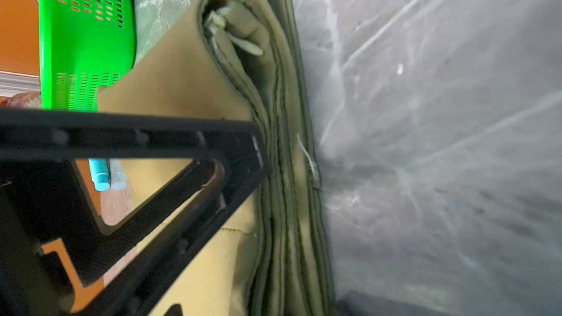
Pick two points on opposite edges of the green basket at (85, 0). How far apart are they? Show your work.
Actual span ≈ 10.9 cm
Edge pixels: (39, 16), (133, 14)
Span in the image = √((133 − 39)² + (16 − 14)²) = 94 px
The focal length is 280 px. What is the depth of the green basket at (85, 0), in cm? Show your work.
Depth = focal length × actual span ÷ span in the image = 280 × 10.9 ÷ 94 = 32.5 cm
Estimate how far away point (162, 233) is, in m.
0.068
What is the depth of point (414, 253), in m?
0.076
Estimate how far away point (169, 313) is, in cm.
8.6
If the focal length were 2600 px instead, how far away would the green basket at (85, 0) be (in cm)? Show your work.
Depth = focal length × actual span ÷ span in the image = 2600 × 10.9 ÷ 94 = 301.5 cm
